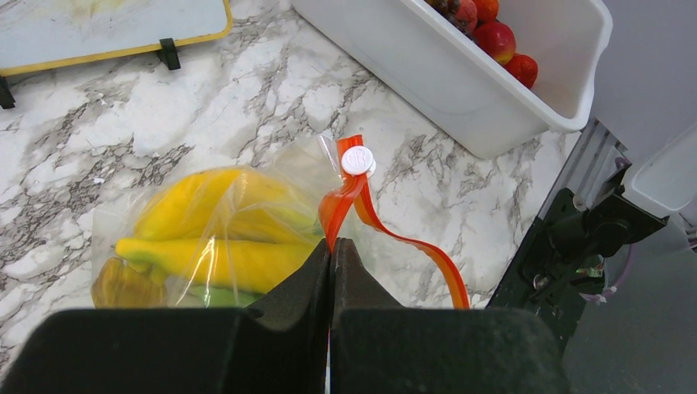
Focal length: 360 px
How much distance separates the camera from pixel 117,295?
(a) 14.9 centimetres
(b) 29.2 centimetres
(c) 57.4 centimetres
(b) 29.2 centimetres
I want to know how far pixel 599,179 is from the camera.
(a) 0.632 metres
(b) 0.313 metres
(a) 0.632 metres
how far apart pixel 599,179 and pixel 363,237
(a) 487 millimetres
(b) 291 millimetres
(a) 487 millimetres
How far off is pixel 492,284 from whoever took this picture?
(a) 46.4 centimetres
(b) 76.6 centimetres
(a) 46.4 centimetres
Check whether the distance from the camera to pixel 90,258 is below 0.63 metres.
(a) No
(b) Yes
(b) Yes
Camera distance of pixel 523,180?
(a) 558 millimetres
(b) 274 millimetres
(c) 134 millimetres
(a) 558 millimetres
